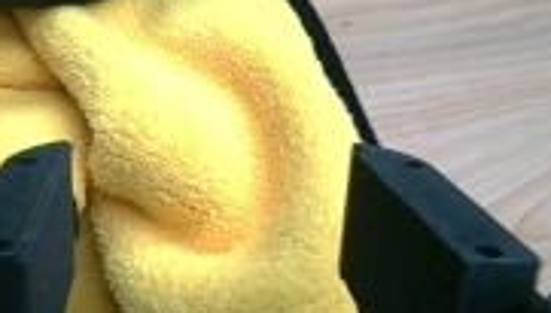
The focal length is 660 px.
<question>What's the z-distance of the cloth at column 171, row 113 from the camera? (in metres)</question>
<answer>Approximately 0.142 m</answer>
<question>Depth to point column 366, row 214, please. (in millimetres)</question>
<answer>Approximately 100 mm</answer>
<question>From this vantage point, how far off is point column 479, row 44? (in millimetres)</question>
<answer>Approximately 301 mm</answer>
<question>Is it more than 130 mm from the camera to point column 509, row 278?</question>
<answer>No</answer>
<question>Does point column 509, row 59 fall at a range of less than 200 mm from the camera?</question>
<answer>No</answer>
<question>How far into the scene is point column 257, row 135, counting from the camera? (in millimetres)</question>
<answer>Approximately 153 mm</answer>
